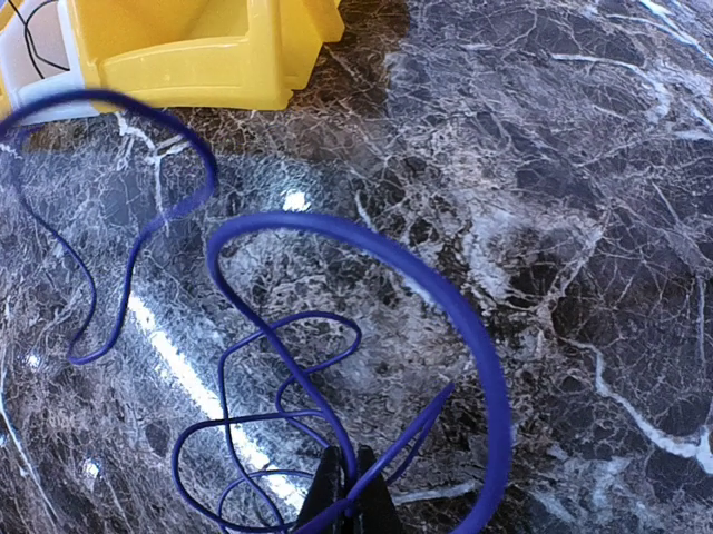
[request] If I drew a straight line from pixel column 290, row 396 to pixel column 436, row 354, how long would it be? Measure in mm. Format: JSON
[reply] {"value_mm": 54}
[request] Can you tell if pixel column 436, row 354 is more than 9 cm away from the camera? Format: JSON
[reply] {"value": true}
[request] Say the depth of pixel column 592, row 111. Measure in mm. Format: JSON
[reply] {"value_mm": 121}
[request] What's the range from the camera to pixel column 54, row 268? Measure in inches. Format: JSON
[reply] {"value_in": 7.3}
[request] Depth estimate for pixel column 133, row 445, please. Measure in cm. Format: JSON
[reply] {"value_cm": 14.5}
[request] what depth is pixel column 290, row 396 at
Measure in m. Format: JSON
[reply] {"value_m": 0.131}
